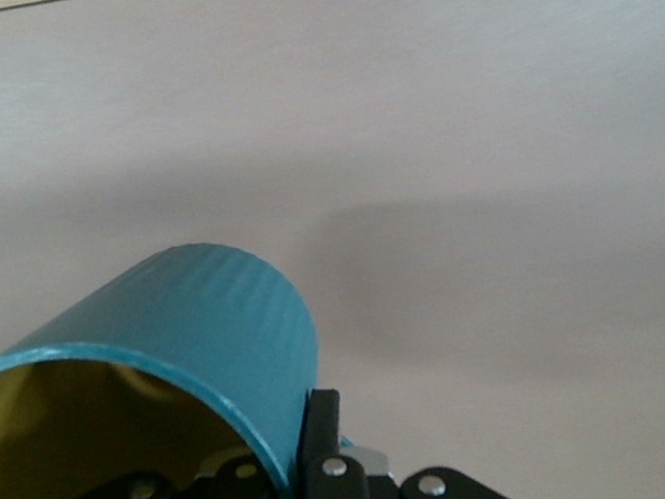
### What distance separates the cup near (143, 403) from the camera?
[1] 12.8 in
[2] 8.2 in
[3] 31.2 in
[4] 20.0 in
[2]

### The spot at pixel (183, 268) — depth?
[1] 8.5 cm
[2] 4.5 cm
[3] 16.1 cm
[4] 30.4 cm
[3]

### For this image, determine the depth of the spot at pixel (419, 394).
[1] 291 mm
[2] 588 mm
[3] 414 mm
[1]

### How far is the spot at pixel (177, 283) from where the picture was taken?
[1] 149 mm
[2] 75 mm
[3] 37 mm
[1]

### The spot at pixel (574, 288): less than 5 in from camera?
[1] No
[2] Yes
[1]

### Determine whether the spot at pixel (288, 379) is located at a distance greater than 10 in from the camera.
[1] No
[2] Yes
[1]

